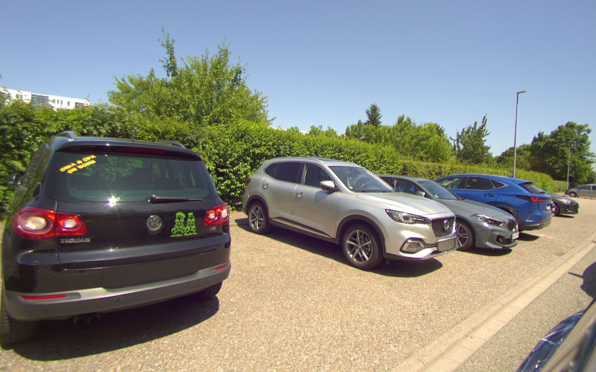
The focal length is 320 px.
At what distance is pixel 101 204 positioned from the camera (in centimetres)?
237

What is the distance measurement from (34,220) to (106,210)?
0.45 m

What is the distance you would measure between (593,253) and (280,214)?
7.05m

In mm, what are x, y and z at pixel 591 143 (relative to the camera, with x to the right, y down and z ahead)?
(63770, -8790, 69982)

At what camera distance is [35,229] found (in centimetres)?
225

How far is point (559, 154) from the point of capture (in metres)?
70.5

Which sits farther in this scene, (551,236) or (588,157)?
(588,157)

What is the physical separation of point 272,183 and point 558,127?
85.1 meters

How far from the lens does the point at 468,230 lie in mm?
6557

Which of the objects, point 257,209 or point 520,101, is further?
point 520,101

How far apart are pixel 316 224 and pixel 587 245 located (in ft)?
25.0

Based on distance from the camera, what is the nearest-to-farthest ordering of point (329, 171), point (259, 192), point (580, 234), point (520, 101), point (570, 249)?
point (329, 171), point (259, 192), point (570, 249), point (580, 234), point (520, 101)

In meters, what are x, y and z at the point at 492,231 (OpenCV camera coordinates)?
(3.82, 0.87, 6.32)

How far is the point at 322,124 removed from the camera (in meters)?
45.8

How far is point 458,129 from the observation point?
29.4 m

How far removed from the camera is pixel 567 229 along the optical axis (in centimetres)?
1084

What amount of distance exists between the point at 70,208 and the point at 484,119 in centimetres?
3189

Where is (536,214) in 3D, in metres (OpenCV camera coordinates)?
(6.12, 0.70, 8.29)

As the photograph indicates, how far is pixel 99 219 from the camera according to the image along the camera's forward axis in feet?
7.36

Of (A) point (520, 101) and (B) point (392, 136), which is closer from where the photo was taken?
(B) point (392, 136)

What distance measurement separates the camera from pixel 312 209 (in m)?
5.69

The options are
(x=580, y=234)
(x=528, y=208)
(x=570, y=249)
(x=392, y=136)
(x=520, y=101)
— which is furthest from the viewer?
(x=520, y=101)

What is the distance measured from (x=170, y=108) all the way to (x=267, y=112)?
5834 mm
